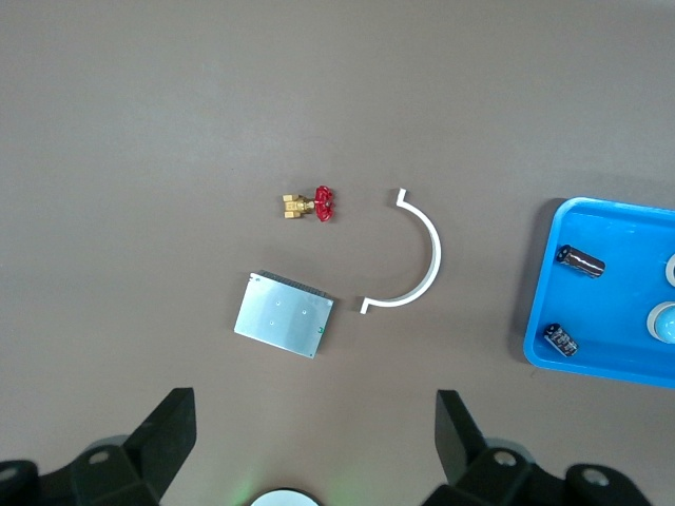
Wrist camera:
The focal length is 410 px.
Along the tool axis, the red handwheel located at 324,205 sits beyond the tool tip by 17.0 inches.
